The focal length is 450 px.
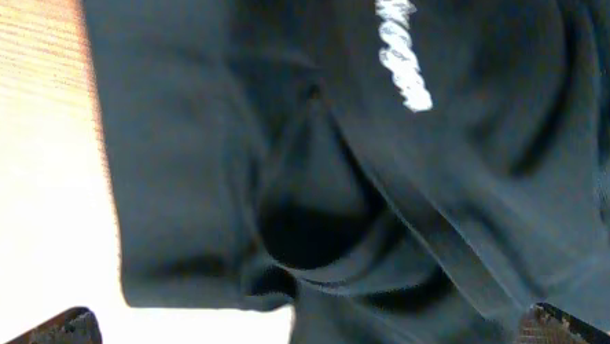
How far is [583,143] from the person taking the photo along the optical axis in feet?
0.476

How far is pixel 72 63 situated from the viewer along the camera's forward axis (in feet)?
0.676

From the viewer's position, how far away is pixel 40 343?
7.4 cm

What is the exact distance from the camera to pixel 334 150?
0.609ft

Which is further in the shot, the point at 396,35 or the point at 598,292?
the point at 598,292

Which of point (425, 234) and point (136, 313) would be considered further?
point (136, 313)

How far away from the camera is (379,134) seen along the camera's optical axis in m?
0.151

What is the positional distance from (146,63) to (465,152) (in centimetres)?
14.4

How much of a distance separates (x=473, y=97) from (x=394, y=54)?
0.094ft

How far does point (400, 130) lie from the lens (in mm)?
148

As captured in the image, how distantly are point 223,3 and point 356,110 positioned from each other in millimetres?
83

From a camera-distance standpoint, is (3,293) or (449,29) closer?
(449,29)

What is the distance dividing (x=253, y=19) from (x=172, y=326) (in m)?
0.167

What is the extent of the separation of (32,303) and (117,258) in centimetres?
6.2

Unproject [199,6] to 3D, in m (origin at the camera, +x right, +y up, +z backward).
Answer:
(-0.045, 0.071, -0.192)

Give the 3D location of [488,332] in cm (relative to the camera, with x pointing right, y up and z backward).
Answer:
(8.0, -6.9, -19.2)

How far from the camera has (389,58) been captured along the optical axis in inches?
5.49

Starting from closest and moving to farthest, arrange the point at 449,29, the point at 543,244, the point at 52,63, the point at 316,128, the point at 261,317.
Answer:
the point at 449,29 < the point at 543,244 < the point at 316,128 < the point at 52,63 < the point at 261,317

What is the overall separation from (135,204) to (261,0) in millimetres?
117

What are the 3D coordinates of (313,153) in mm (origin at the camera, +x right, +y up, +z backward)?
(4, 8, -187)

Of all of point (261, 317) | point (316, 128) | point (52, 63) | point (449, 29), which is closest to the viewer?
point (449, 29)

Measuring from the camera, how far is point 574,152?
14.6 centimetres

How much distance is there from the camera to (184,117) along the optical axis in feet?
0.686
